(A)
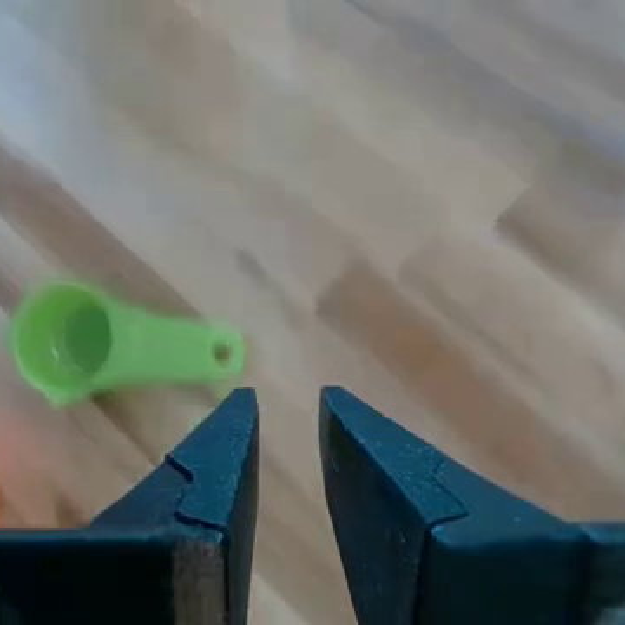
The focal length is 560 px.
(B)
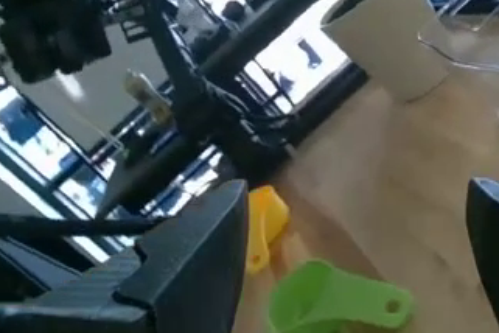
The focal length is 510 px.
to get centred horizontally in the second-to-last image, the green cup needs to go right.
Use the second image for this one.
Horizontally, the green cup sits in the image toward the right.
